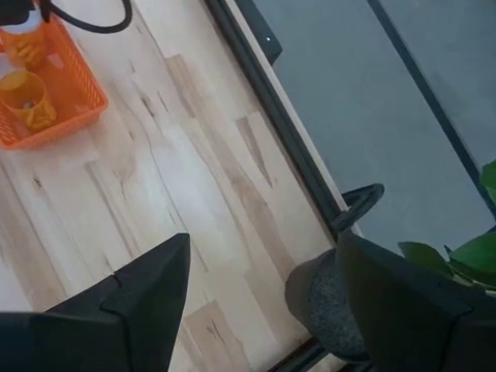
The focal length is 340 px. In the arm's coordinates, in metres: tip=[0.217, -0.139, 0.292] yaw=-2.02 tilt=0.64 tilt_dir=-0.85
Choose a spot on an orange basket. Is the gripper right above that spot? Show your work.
Orange basket: pixel (76, 94)
Spot straight below the gripper: (170, 257)
Offset right in the image ≈ -0.120 m
Offset up in the image ≈ 0.192 m
Image right, in the arm's axes = (cos(yaw), sin(yaw)) = (cos(-2.02), sin(-2.02)) = (-0.434, -0.901)
Image up, in the arm's axes = (-sin(yaw), cos(yaw)) = (0.901, -0.434)
Move = offset right × image right + offset up × image up = -0.120 × (-0.434, -0.901) + 0.192 × (0.901, -0.434) = (0.225, 0.025) m
New position = tip + move = (0.217, -0.139) + (0.225, 0.025) = (0.442, -0.114) m
Distance to move = √(0.225² + 0.025²) = 0.226 m
Lined up (within 0.02 m)? 0.226 ≥ 0.02, so no
